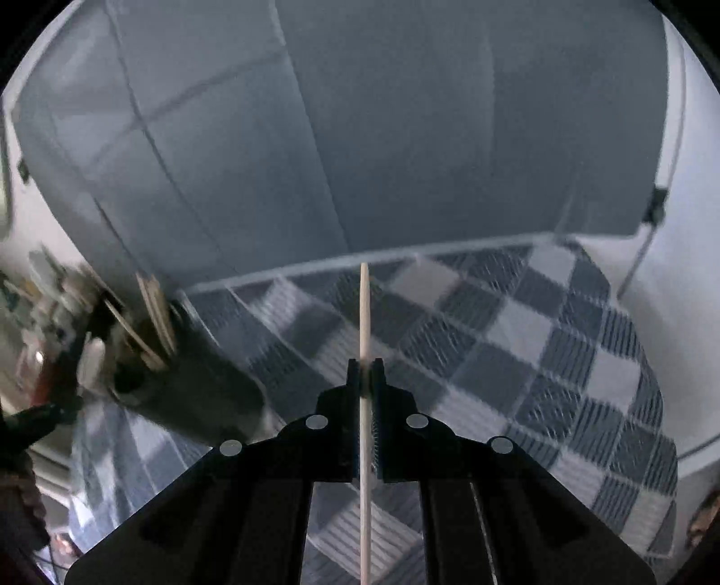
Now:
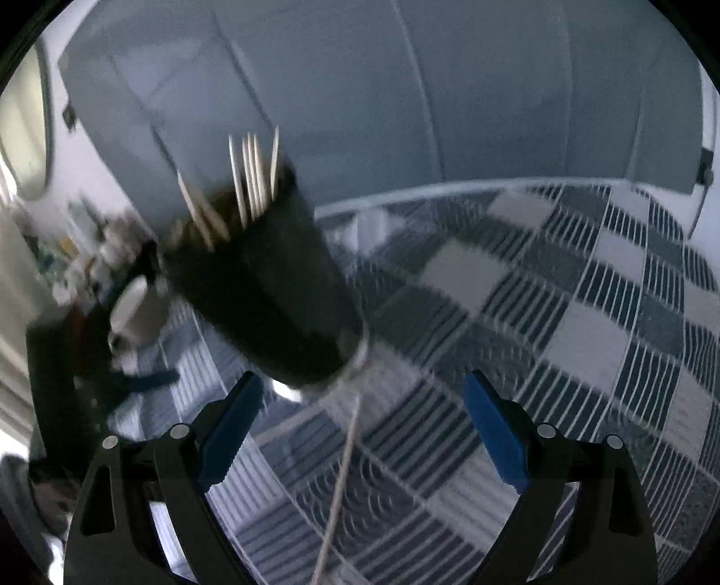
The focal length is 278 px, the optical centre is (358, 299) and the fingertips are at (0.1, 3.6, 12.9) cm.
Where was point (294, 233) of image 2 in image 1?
[202, 371]
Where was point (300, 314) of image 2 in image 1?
[211, 418]
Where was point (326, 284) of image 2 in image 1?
[229, 395]
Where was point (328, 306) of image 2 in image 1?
[226, 409]
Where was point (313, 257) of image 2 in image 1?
[220, 382]
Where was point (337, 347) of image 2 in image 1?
[240, 430]
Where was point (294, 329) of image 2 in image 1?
[206, 426]
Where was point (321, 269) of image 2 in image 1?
[226, 387]
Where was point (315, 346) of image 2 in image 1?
[223, 436]
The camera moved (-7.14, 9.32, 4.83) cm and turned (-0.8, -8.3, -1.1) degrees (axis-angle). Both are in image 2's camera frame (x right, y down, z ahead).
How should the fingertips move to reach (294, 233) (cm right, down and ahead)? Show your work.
Match in image 1: (202, 371)
Lens distortion: too large to triangulate
Estimated depth ≈ 14.9 cm
Right of the camera ≈ -3.6 cm
Down from the camera ≈ -3.7 cm
From the fingertips = (right, down, depth) - fingertips = (-3.6, -3.7, 14.9) - (0.1, 3.6, 12.9) = (-3.7, -7.3, 2.0) cm
Would closing now pinch that exact spot? no
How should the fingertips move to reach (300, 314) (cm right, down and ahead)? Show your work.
Match in image 1: (211, 418)
Lens distortion: too large to triangulate
Estimated depth ≈ 17.4 cm
Right of the camera = (x - centre x) × depth / focal length = (300 - 358) × 17.4 / 278 = -3.6 cm
Down from the camera = (y - centre y) × depth / focal length = (314 - 299) × 17.4 / 278 = 0.9 cm
From the fingertips = (right, down, depth) - fingertips = (-3.6, 0.9, 17.4) - (0.1, 3.6, 12.9) = (-3.7, -2.7, 4.5) cm
Would closing now pinch that exact spot? no
